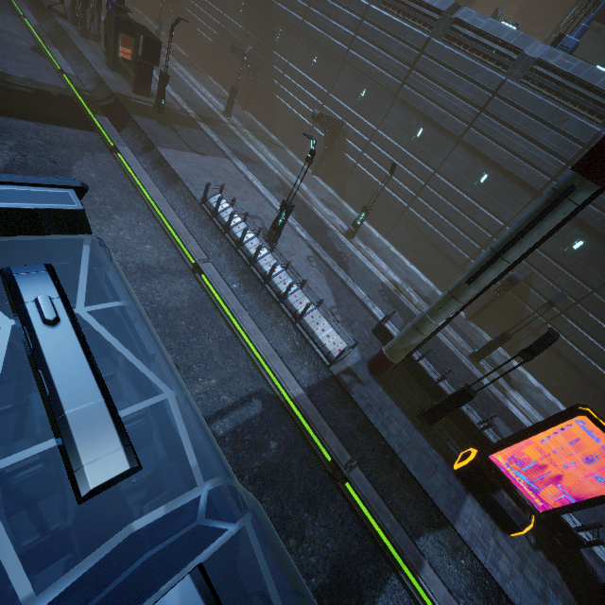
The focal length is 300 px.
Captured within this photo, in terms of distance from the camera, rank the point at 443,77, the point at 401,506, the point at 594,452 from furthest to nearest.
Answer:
the point at 443,77 > the point at 594,452 > the point at 401,506

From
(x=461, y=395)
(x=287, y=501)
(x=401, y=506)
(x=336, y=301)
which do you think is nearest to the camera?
(x=287, y=501)

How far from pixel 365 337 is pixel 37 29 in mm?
32807

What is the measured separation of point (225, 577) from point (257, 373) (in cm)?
700

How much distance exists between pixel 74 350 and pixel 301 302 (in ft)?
32.2

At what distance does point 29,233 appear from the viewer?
4988 millimetres

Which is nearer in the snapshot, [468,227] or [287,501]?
[287,501]

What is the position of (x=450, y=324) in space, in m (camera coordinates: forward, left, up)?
(19.64, -9.61, -1.44)

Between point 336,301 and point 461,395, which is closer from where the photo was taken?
point 461,395

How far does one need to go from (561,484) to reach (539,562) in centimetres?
501

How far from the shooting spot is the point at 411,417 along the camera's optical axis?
481 inches

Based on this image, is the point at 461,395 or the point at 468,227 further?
the point at 468,227

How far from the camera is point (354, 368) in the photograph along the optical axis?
41.6ft

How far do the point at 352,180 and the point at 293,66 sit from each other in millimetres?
12190

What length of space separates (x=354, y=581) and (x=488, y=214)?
20.6 m

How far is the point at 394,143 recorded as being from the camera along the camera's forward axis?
2288 cm

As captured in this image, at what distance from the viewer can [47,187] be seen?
18.2 feet

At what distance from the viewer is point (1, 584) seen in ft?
11.5

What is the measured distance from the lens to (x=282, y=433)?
10.4 metres

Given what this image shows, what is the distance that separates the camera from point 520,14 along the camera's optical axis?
148ft

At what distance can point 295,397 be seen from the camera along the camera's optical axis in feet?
35.3

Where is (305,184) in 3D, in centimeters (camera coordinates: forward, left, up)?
(2520, -28, 981)

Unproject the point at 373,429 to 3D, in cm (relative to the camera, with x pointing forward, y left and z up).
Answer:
(1109, -262, -466)
